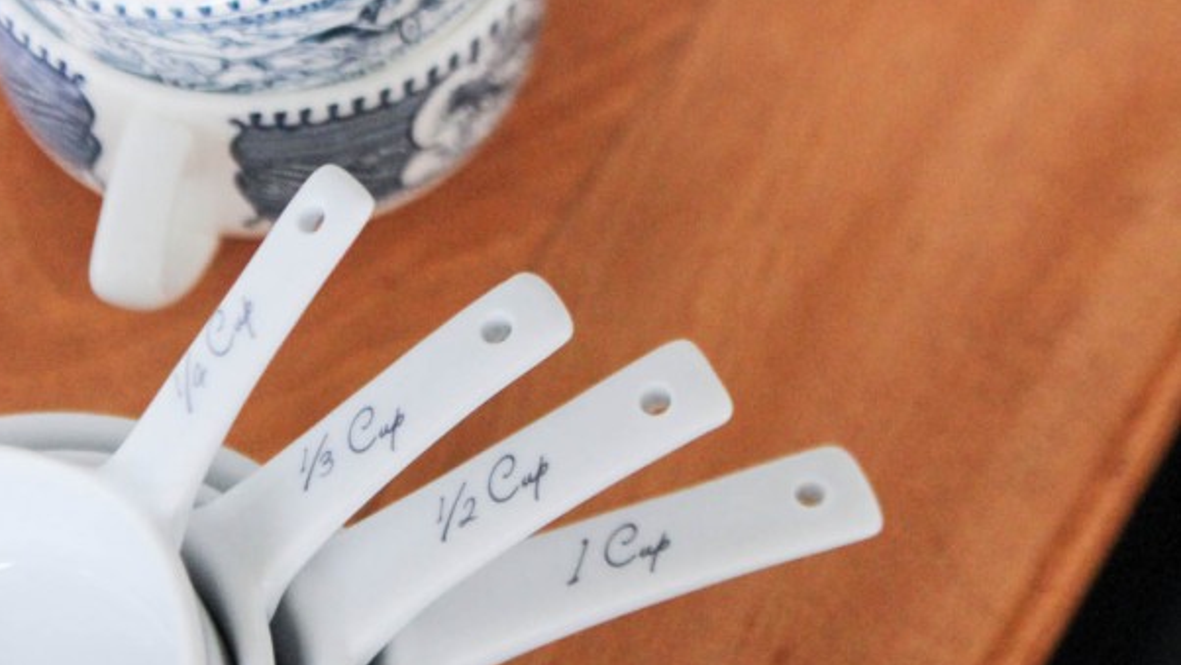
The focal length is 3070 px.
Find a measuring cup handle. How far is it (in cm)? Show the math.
Position in the image: (644, 560)
Edge pixels: (410, 644), (864, 479)
Size in pixels = √((864 − 410)² + (644 − 479)²) = 483 px
Real size ≈ 6.6 cm
Distance from the camera = focal length × real size ÷ size in pixels = 3070 × 6.6 ÷ 483 = 42.0 cm
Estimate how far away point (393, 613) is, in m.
0.413
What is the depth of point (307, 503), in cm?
41.3
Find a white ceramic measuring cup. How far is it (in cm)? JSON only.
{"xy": [259, 575], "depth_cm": 41.6}
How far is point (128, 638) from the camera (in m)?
0.415
